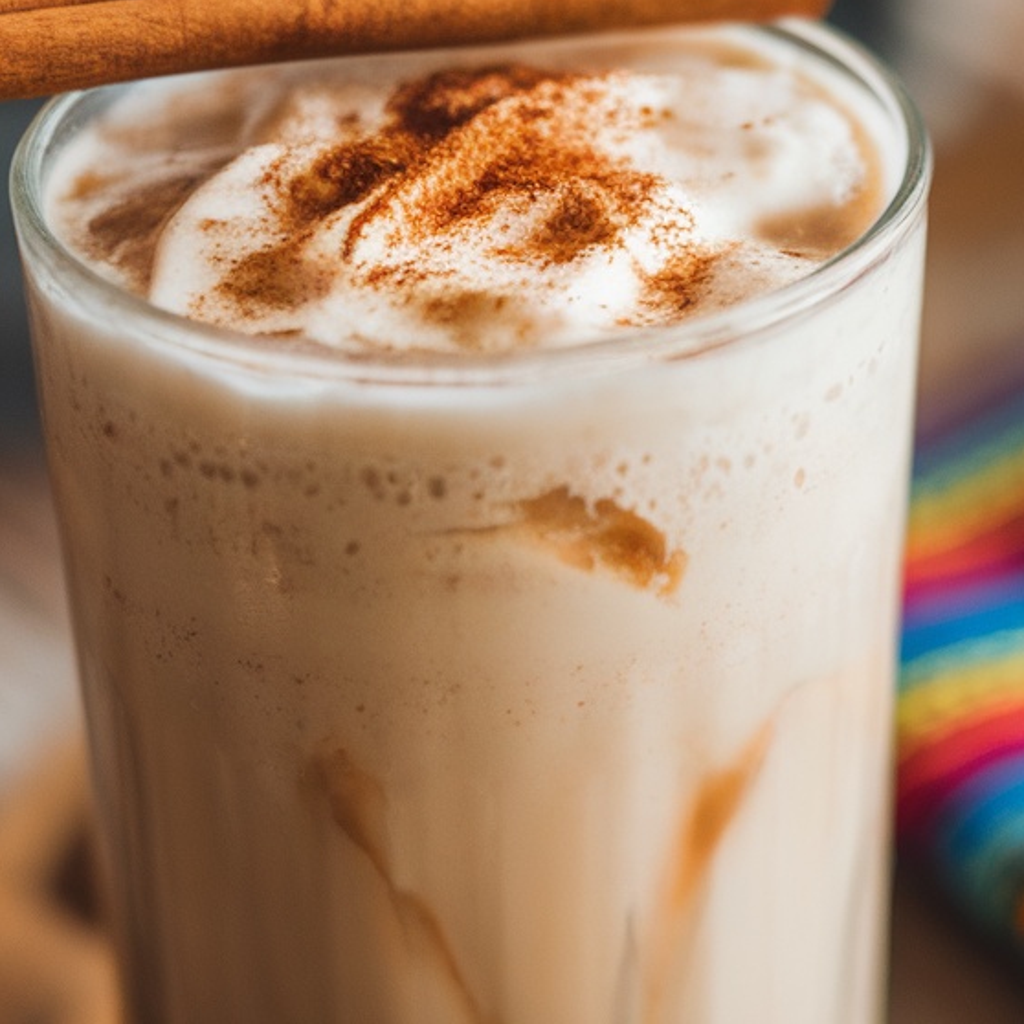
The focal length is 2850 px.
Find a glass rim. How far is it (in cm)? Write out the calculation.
Location: (507, 360)
Opposite edges: (32, 274), (920, 222)
Apparent size = sqrt((920 - 32)^2 + (274 - 222)^2) = 890 px
True size ≈ 7.3 cm
Depth = focal length * true size / apparent size = 2850 * 7.3 / 890 = 23.4 cm
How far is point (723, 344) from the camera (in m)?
0.233
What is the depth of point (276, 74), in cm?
26.8
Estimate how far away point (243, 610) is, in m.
0.242
